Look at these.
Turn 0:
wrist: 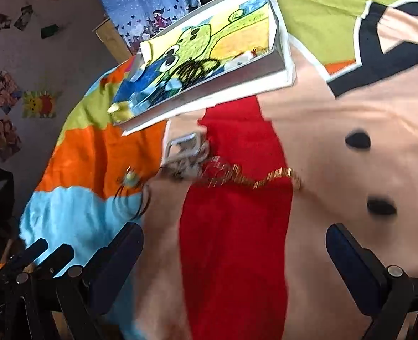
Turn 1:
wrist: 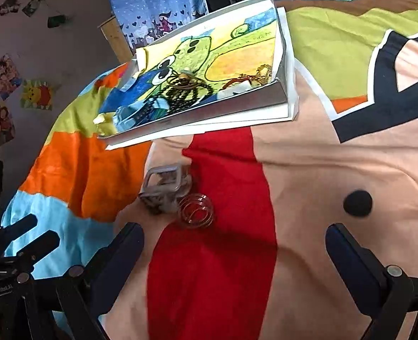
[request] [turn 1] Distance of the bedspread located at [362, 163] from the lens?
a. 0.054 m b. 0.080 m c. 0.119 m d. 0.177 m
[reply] d
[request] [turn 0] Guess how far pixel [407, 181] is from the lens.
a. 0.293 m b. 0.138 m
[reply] b
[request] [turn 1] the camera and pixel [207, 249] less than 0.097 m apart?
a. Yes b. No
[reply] b
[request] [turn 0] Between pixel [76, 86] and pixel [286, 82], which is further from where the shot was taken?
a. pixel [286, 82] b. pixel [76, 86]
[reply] b
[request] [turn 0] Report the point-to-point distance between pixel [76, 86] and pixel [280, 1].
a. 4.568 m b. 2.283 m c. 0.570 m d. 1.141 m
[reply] b
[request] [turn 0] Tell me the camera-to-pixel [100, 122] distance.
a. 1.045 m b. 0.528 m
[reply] b
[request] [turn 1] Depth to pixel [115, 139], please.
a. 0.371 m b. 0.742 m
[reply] a
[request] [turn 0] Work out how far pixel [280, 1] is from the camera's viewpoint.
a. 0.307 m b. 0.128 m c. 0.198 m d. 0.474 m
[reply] a
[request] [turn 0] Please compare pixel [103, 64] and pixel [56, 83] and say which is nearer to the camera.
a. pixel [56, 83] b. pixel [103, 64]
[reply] a
